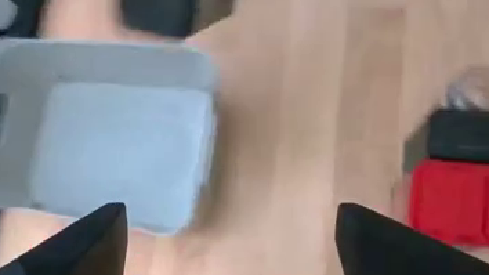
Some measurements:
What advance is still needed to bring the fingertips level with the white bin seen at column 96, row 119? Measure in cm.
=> 30.7 cm
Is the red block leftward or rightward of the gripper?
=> Right
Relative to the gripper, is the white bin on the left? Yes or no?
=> Yes
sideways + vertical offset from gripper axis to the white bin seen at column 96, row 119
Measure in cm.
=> Left by 10.0 cm, down by 6.0 cm
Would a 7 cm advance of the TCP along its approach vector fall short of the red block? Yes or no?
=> Yes
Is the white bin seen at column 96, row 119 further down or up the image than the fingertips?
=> Up
